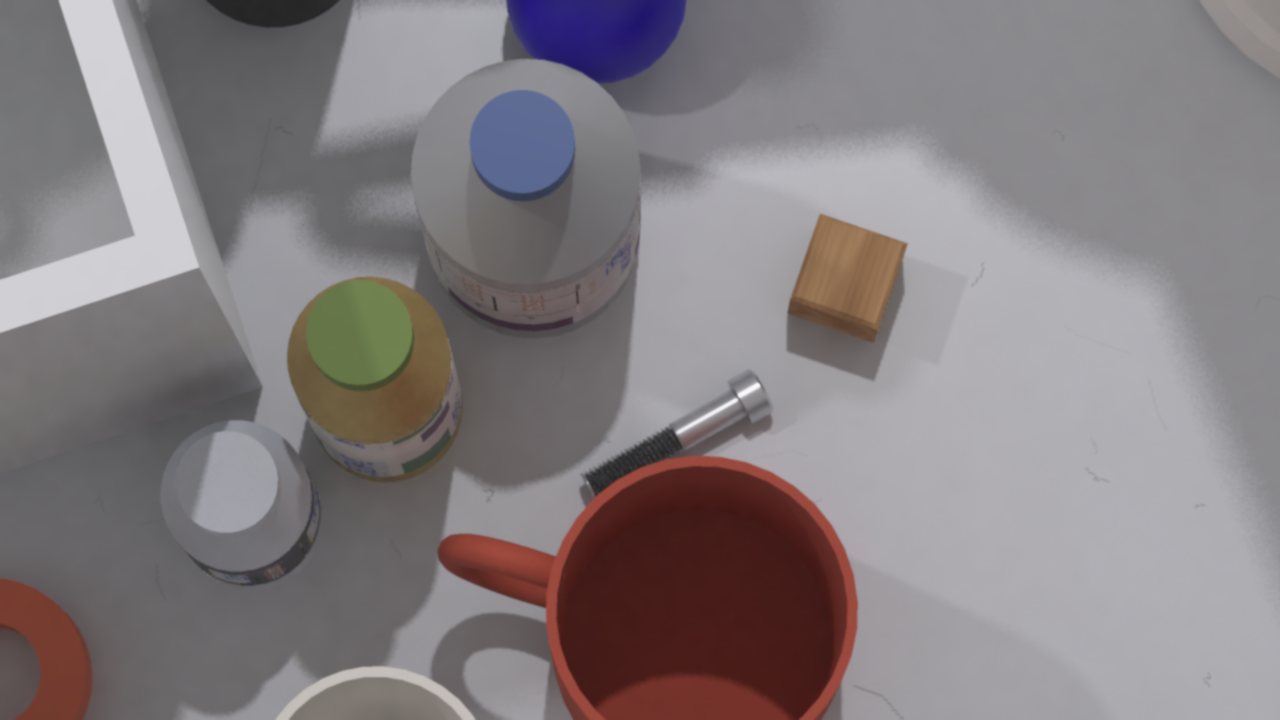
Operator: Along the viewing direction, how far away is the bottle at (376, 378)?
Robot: Around 1.3 meters
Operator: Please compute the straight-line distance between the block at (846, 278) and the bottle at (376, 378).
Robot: Around 0.2 meters
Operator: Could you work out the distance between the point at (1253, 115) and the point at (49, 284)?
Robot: Around 0.4 meters
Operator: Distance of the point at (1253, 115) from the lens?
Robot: Around 1.5 meters
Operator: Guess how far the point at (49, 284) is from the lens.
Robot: Around 1.3 meters
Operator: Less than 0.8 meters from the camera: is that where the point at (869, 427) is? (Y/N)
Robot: N
